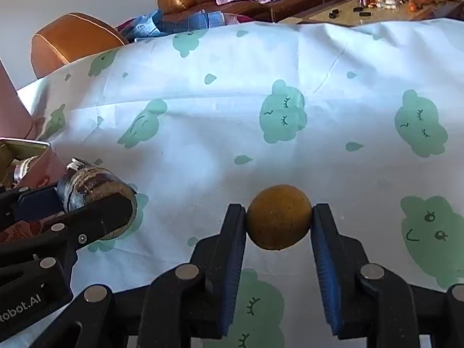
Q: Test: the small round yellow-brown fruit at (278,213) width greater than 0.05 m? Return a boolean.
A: False
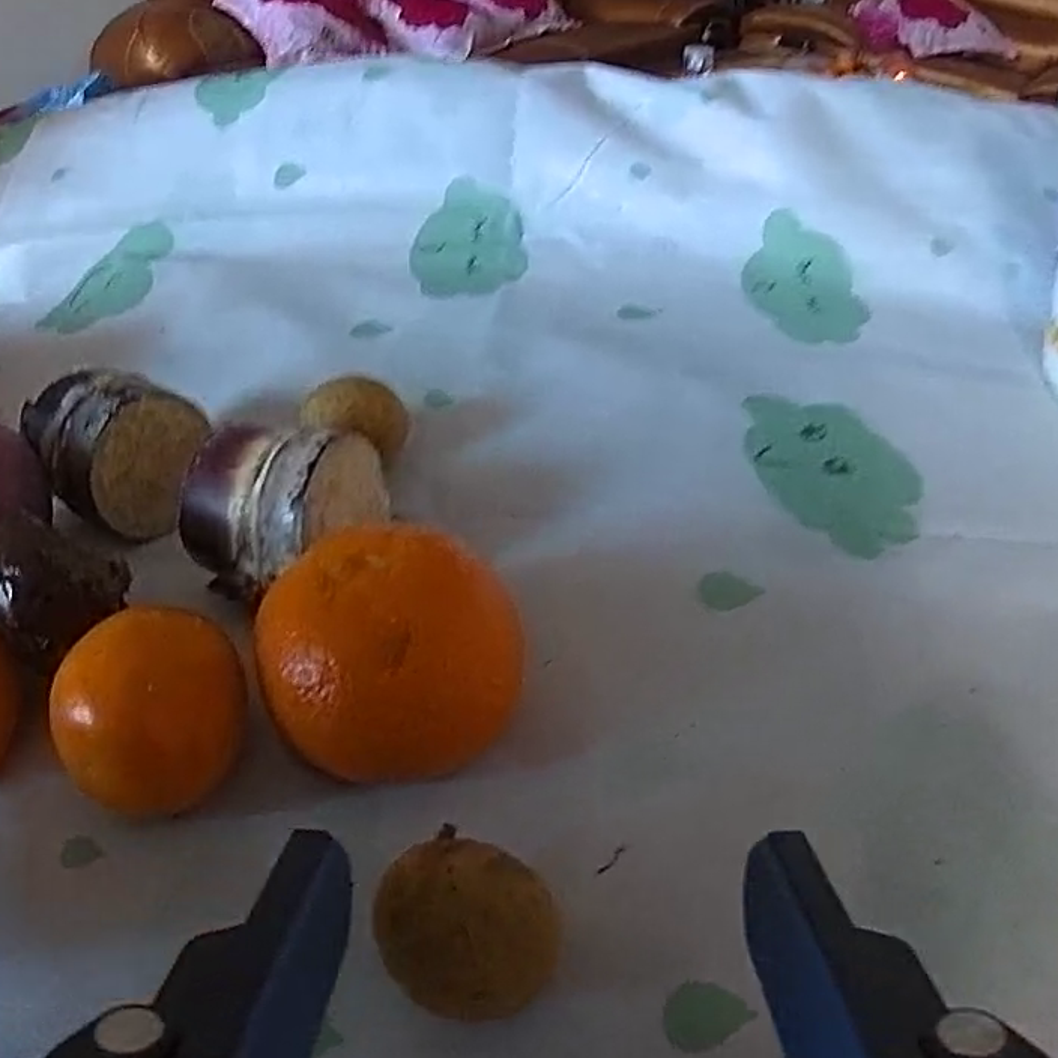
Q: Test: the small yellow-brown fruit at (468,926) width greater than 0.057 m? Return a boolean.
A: False
